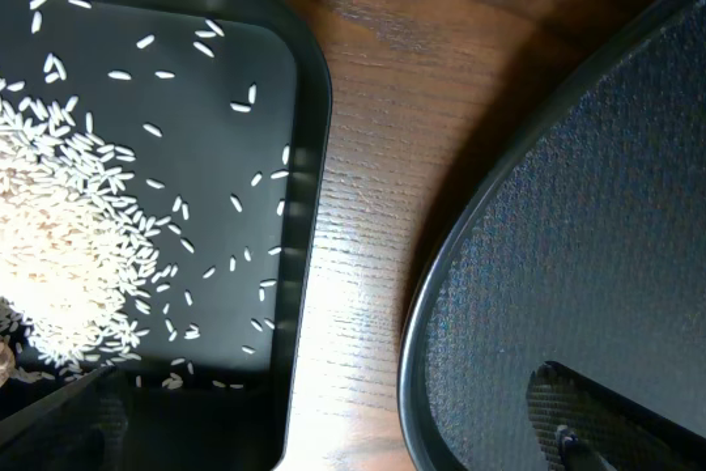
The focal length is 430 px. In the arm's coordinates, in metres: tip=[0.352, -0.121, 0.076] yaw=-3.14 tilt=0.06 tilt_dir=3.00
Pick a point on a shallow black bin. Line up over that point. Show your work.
Shallow black bin: at (203, 427)
Where the gripper would land: (317, 240)
Gap right in the picture ≈ -0.053 m
Gap up in the picture ≈ -0.094 m
Picture right, in the arm's axes = (cos(yaw), sin(yaw)) = (cos(-3.14), sin(-3.14)) = (-1.000, -0.002)
Picture up, in the arm's axes = (-sin(yaw), cos(yaw)) = (0.002, -1.000)
Move = gap right × picture right + gap up × picture up = -0.053 × (-1.000, -0.002) + (-0.094) × (0.002, -1.000) = (0.053, 0.094) m
Target = tip + move = (0.352, -0.121) + (0.053, 0.094) = (0.405, -0.027) m
Distance to move = √(0.053² + 0.094²) = 0.108 m
Already lined up (within 0.02 m)? 0.108 ≥ 0.02, so no
